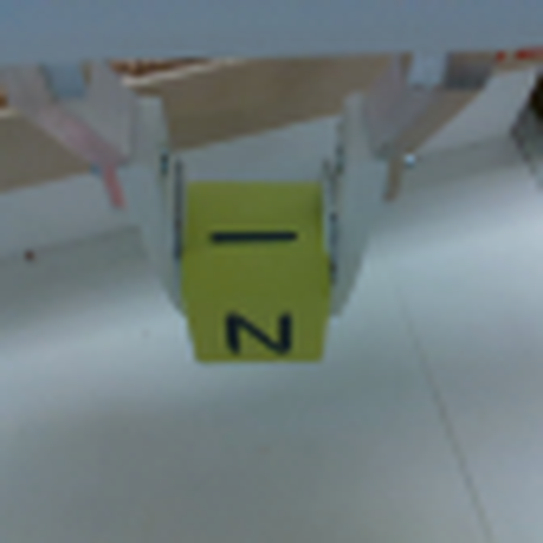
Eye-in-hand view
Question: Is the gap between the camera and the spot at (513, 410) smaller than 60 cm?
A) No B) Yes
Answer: B)

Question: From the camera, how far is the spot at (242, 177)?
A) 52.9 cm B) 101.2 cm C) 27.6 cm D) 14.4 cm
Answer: C)

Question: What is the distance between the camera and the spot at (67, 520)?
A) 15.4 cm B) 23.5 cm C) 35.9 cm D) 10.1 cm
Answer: B)

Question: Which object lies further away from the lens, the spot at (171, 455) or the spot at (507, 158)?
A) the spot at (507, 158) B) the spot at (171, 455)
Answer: A)

